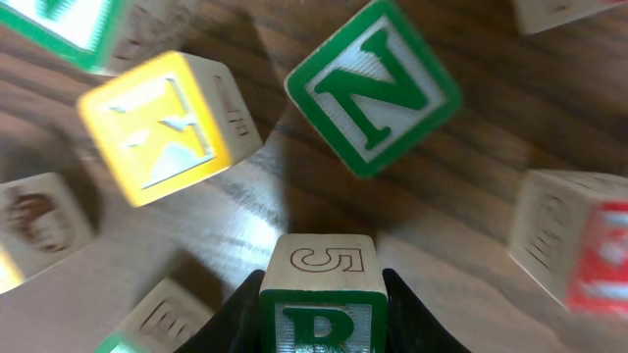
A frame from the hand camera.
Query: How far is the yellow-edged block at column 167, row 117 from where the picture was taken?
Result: 7.6 cm.
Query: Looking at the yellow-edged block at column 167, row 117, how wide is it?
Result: 4.0 cm.
